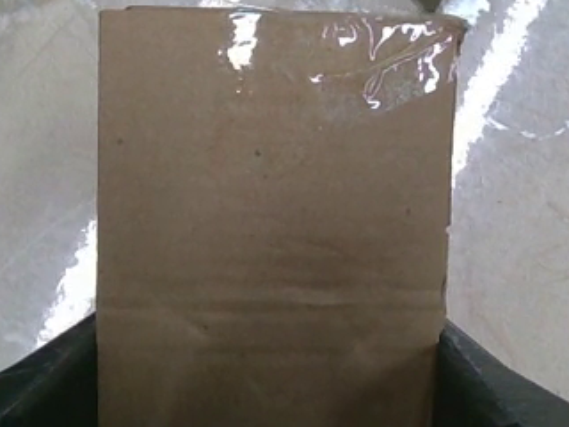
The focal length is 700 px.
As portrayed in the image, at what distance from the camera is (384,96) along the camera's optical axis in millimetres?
117

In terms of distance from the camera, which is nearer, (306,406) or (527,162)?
(306,406)

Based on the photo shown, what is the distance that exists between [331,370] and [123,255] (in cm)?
4.1

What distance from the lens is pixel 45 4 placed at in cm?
22.3

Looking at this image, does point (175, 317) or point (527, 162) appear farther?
point (527, 162)

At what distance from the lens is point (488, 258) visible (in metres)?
0.238

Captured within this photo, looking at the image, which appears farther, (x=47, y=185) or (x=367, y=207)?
(x=47, y=185)

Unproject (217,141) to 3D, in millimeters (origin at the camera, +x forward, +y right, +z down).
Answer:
(117, -11, -12)

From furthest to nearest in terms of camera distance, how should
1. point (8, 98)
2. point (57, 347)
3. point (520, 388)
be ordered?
point (8, 98) → point (57, 347) → point (520, 388)

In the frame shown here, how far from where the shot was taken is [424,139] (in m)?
0.119

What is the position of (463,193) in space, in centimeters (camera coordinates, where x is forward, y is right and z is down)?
(23.5, 6.1, -0.7)

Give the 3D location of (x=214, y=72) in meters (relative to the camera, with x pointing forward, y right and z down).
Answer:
(0.116, -0.012, -0.023)

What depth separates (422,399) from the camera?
124 millimetres

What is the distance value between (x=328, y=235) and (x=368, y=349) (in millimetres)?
22

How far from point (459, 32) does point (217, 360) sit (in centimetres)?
7.0

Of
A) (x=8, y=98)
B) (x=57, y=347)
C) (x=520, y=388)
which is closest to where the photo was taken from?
(x=520, y=388)

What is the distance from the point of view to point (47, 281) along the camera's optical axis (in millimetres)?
231

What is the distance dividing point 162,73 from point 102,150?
16 millimetres

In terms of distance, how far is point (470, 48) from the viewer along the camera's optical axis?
9.09 inches

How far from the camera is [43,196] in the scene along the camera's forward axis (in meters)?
0.228

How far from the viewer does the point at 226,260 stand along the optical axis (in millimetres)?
120

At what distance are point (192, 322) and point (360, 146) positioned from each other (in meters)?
0.042

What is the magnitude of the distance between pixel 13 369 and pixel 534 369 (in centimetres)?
19.0
